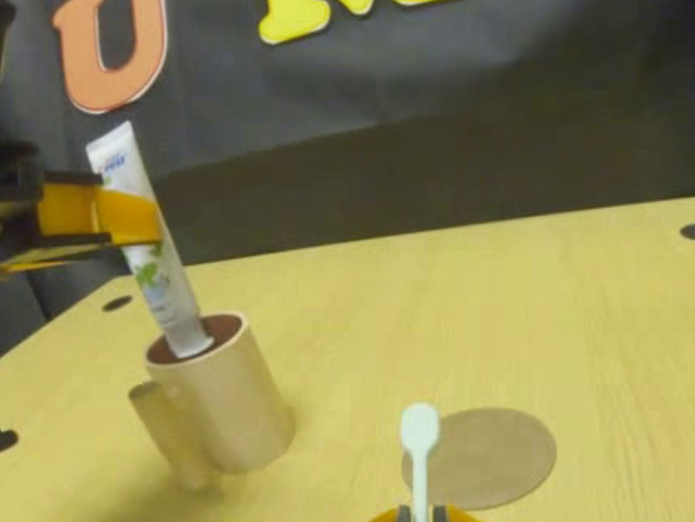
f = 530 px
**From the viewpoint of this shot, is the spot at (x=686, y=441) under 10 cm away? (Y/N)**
N.

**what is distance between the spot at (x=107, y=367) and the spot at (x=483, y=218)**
Approx. 54.1 cm.

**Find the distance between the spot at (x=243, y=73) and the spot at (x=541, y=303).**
Approx. 58.7 cm.

